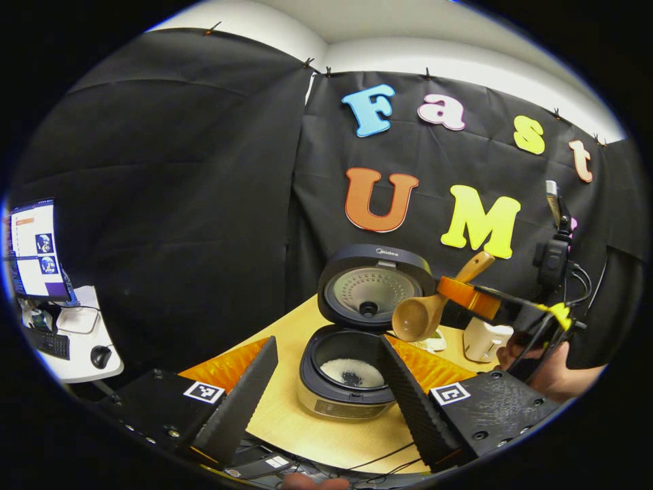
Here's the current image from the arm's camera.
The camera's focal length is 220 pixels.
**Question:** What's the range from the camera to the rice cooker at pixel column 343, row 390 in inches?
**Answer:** 11 in.

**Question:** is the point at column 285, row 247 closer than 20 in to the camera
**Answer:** Nope.

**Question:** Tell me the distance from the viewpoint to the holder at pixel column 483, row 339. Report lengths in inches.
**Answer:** 18 in.

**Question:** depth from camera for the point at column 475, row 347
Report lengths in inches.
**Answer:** 19 in.

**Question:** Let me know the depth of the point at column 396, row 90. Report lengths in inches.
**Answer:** 30 in.

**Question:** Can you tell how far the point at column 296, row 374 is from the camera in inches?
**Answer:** 17 in.

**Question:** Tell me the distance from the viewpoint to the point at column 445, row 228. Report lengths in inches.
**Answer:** 32 in.

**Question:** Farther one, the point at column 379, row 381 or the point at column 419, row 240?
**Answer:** The point at column 419, row 240.

